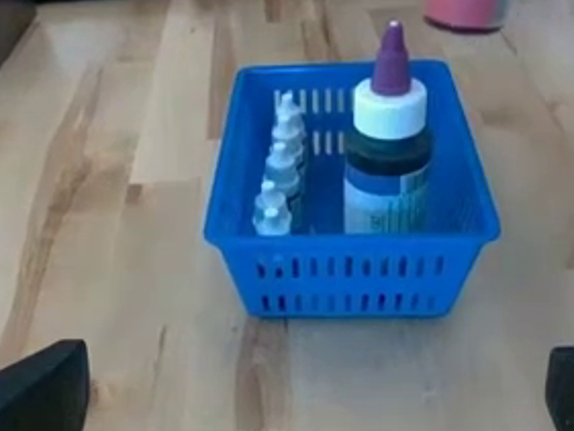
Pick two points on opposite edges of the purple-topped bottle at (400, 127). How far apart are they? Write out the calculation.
Physical size ≈ 2.8 cm
Endpoints: (354, 126), (428, 128)
Size in pixels = √((428 - 354)² + (128 - 126)²) = 74 px
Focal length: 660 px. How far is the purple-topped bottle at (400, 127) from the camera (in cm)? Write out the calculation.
Depth = focal length · physical size / size in pixels = 660 · 2.8 / 74 = 25.0 cm
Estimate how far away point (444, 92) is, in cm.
33.7
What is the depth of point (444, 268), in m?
0.261
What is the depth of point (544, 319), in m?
0.287
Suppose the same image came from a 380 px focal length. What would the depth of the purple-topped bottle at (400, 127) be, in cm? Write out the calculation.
Depth = focal length · physical size / size in pixels = 380 · 2.8 / 74 = 14.4 cm
